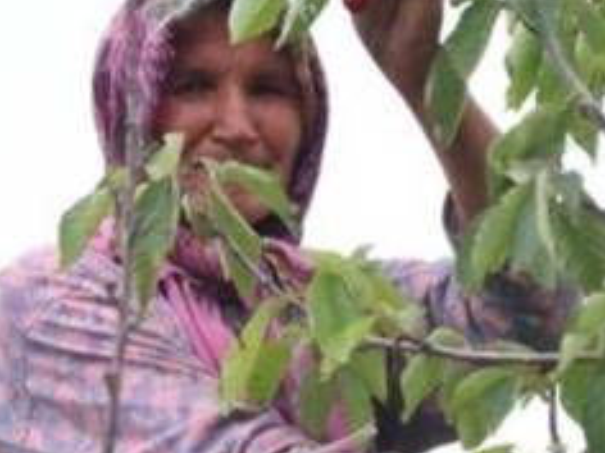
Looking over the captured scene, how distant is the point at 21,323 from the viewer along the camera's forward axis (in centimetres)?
324

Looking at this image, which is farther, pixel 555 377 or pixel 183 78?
pixel 183 78

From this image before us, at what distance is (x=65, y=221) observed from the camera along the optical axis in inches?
109

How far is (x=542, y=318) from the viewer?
3350 millimetres

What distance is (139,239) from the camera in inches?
109

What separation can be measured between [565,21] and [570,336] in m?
0.70

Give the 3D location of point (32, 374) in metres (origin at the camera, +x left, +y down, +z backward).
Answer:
(0.27, 0.15, -3.21)

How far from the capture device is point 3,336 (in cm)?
327

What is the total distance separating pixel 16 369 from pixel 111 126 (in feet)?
1.34

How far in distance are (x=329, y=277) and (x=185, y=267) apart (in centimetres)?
46

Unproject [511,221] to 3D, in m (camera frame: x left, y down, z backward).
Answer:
(-0.18, 0.00, -2.81)

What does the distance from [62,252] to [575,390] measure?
1.56ft

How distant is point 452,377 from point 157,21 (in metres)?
0.52

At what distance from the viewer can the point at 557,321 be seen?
335 cm

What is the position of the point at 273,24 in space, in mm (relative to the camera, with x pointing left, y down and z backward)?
(29, -202, -3178)

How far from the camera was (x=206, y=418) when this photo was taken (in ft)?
9.89

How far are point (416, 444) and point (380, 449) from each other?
0.18 feet

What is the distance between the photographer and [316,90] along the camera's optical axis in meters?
3.51

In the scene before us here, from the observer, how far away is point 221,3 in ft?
11.3

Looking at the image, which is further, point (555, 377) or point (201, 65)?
point (201, 65)

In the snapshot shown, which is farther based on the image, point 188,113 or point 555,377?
point 188,113
